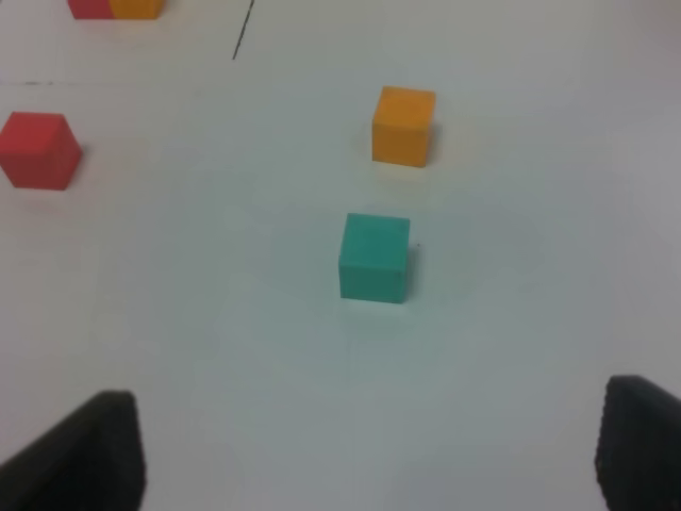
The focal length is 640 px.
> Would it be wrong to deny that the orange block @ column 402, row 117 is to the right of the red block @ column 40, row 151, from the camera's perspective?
yes
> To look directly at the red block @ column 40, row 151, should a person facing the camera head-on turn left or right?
right
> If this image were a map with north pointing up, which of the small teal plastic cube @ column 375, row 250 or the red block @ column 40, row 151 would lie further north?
the red block
